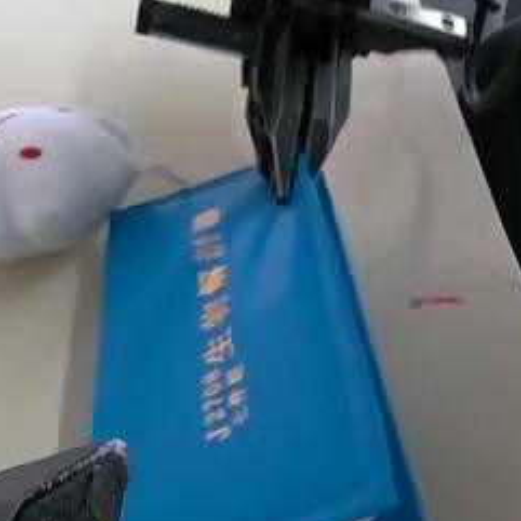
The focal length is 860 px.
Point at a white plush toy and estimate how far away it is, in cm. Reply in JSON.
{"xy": [35, 178], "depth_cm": 29.4}
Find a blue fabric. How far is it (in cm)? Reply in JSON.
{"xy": [251, 474], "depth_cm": 19.9}
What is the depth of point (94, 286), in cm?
31.5
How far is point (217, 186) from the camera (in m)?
0.297
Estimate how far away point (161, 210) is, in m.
0.301
